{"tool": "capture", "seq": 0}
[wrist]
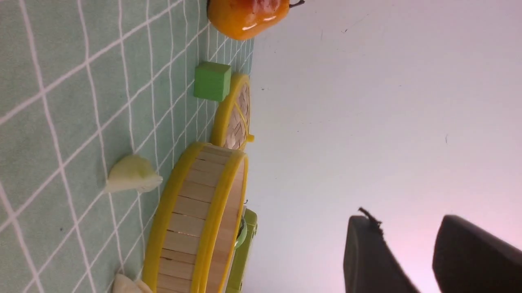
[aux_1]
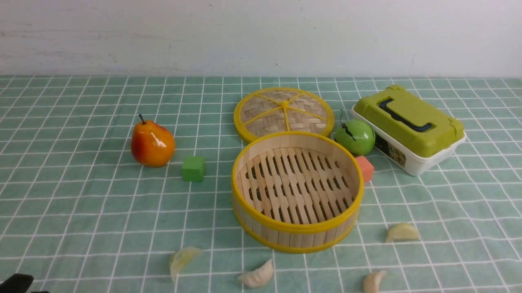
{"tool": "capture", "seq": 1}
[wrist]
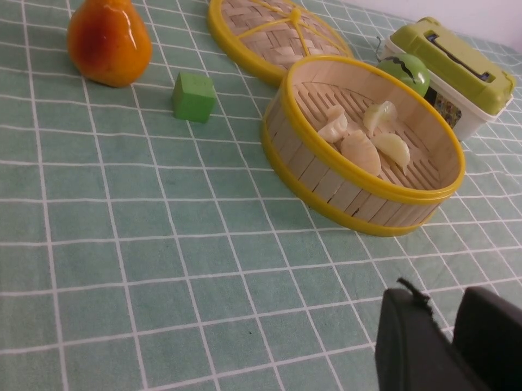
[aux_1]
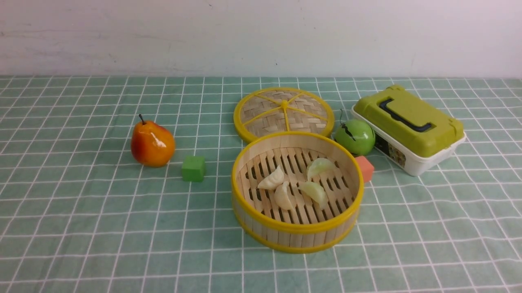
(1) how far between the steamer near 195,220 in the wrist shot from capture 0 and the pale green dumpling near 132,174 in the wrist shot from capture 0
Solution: about 12.5 cm
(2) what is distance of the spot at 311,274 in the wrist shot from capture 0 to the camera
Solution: about 105.7 cm
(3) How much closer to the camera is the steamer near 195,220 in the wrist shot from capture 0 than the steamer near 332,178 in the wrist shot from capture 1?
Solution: 6.7 cm
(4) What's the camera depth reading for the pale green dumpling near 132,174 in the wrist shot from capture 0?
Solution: about 30.0 cm
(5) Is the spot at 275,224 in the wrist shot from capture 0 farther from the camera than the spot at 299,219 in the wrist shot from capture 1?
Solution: yes
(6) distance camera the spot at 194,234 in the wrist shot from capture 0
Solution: about 39.8 cm
